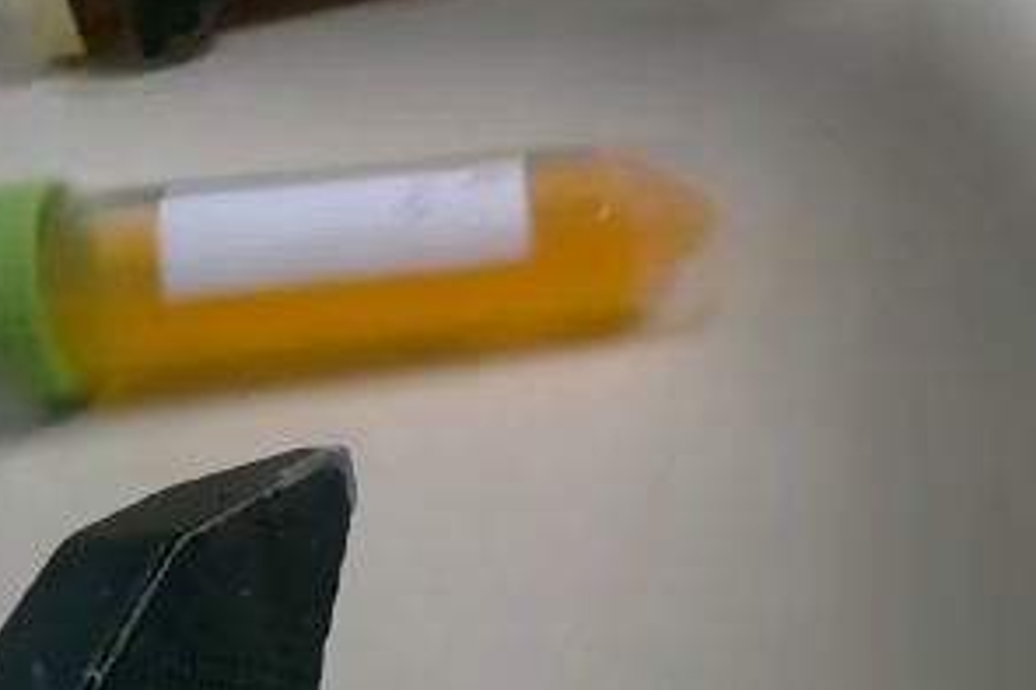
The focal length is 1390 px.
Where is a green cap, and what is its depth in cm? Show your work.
Location: (8, 215)
Opposite edges: (5, 183), (27, 389)
Size in pixels = sqrt((27 - 5)**2 + (389 - 183)**2) = 207 px
Physical size ~ 3.2 cm
Distance = focal length * physical size / size in pixels = 1390 * 3.2 / 207 = 21.5 cm
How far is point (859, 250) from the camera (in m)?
0.241
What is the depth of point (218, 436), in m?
0.217
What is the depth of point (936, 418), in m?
0.211
